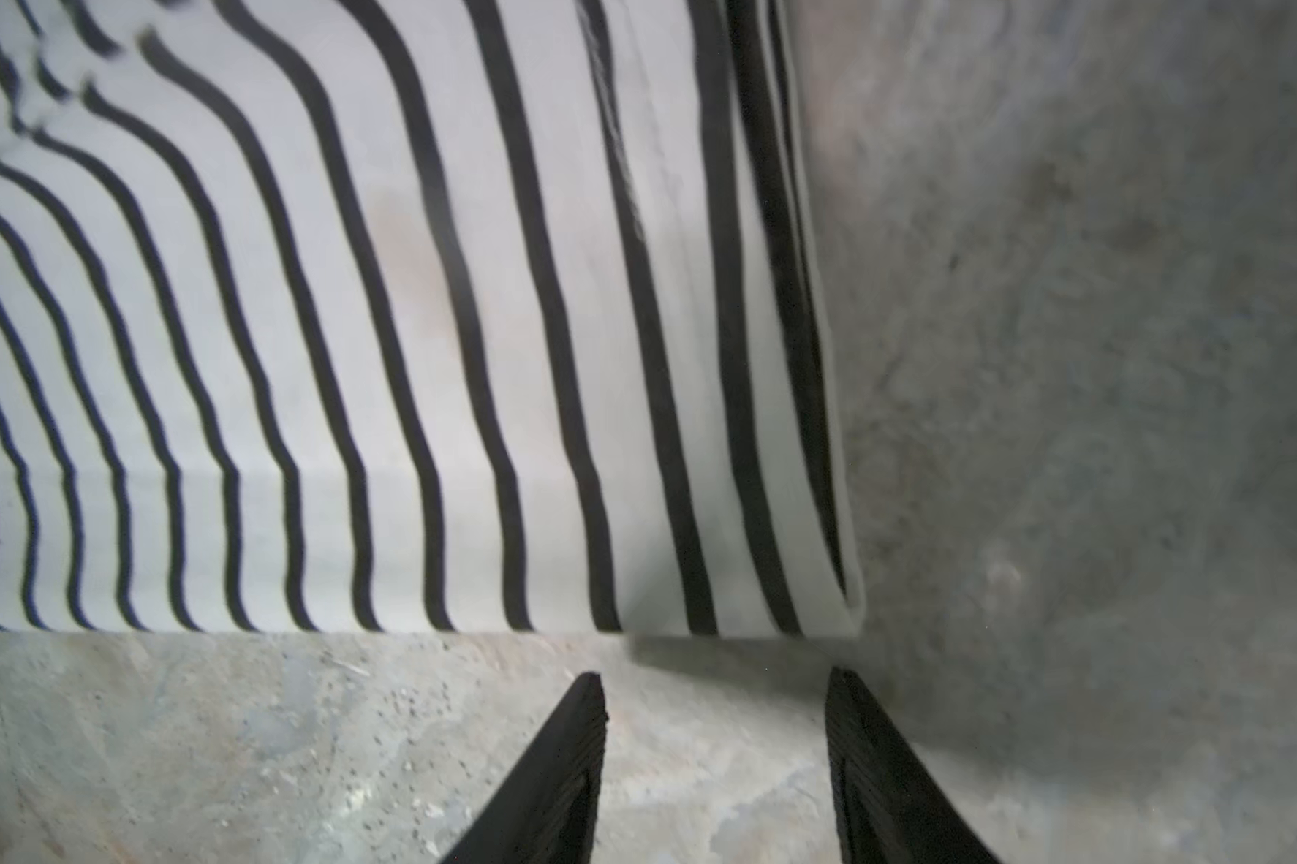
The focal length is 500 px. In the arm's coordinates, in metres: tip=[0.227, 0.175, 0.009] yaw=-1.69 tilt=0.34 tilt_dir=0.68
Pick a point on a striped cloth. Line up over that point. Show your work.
Striped cloth: at (412, 362)
Going straight down, the gripper lands at: (714, 674)
Offset right in the image ~ -0.058 m
Offset up in the image ~ 0.058 m
Image right, in the arm's axes = (cos(yaw), sin(yaw)) = (cos(-1.69), sin(-1.69)) = (-0.119, -0.993)
Image up, in the arm's axes = (-sin(yaw), cos(yaw)) = (0.993, -0.119)
Move = offset right * image right + offset up * image up = -0.058 * (-0.119, -0.993) + 0.058 * (0.993, -0.119) = (0.064, 0.051) m
Target = tip + move = (0.227, 0.175) + (0.064, 0.051) = (0.291, 0.226) m
Distance to move = sqrt(0.064**2 + 0.051**2) = 0.082 m
Lined up before moving (within 0.02 m)? 0.082 >= 0.02, so no
